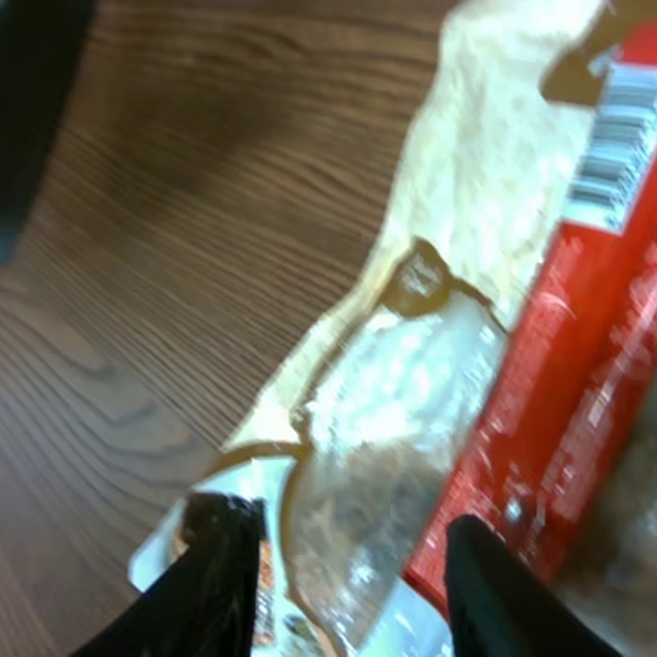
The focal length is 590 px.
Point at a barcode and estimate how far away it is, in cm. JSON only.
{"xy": [646, 90], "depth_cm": 11.0}
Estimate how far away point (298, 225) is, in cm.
20.9
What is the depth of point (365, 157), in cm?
19.5
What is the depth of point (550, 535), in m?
0.108
